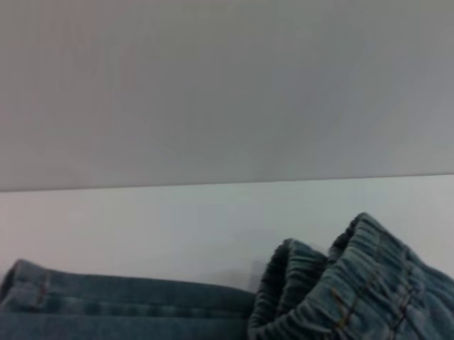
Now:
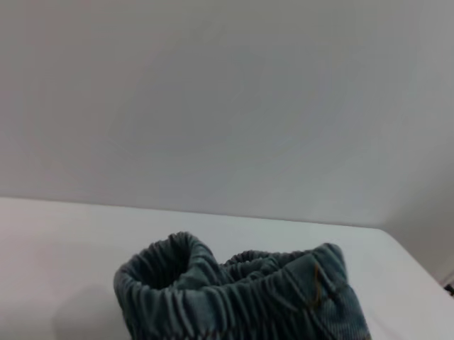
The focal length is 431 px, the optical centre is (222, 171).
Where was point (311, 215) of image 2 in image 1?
[447, 169]
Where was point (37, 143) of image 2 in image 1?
[213, 143]
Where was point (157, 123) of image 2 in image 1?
[302, 109]
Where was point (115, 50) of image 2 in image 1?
[268, 57]
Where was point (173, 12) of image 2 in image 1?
[313, 14]
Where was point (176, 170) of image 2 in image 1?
[319, 146]
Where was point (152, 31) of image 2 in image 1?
[296, 34]
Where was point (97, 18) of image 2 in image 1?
[254, 35]
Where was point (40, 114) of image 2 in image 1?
[215, 120]
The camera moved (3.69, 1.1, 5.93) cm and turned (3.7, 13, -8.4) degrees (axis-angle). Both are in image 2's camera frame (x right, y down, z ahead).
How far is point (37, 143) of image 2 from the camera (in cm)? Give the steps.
Match in image 1: (213, 143)
Lens distortion: small
Without the rotation = (213, 143) rotated by (-3.7, -13, 8.4) degrees = (116, 162)
Disparity in x = 116 - 37 = 79 px
Pixels from centre = 116 - 222 = -106 px
Depth = (focal length × move right - pixels from centre × move ahead) / disparity = (431 × 3.69 - (-106) × 5.93) / 79 = (1590.39 - (-628.58)) / 79 = 2218.97 / 79 = 28.1 cm
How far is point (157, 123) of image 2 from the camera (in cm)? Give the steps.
Match in image 1: (302, 109)
Lens distortion: small
Without the rotation = (302, 109) rotated by (-3.7, -13, 8.4) degrees = (209, 143)
Disparity in x = 209 - 157 = 52 px
Pixels from centre = 209 - 222 = -13 px
Depth = (focal length × move right - pixels from centre × move ahead) / disparity = (431 × 3.69 - (-13) × 5.93) / 52 = (1590.39 - (-77.09)) / 52 = 1667.48 / 52 = 32.1 cm
